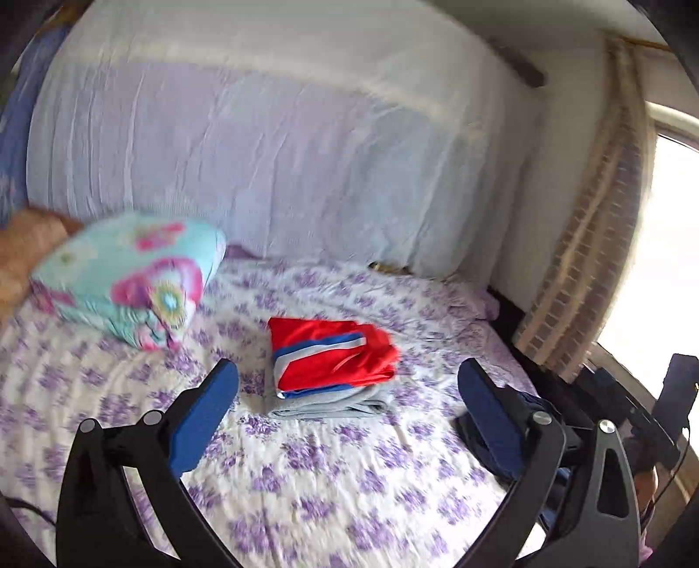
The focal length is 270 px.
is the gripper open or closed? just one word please open
Measure how far the flowered turquoise pillow at [131, 280] and the folded grey garment at [332, 404] are from each other. Give it in centimeters. A rough figure will do. Reply in plain English. Approximately 43cm.
Distance of the purple-flowered sheet at [328, 481] from the lens? Give it in centimeters. A rough figure will do. Reply in plain English. Looks like 33cm.
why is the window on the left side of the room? it's actually on the right side, next to the curtain.
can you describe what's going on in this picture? a robot gripper is reaching over a bed covered in a white sheet with purple flowers, where some folded fabric is stacked in the middle. there's a bright floral cushion-like bundle on the left and dark fabric on the right. pale cloth hangs behind the bed, and a patterned curtain hangs beside a bright window.
Compute the depth difference, the folded grey garment at [332, 404] minus the point at [505, 400]. Give it in centimeters. A rough figure will do. Reply in plain English. Around 36cm, I think.
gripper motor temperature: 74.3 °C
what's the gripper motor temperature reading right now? 74.3 °C
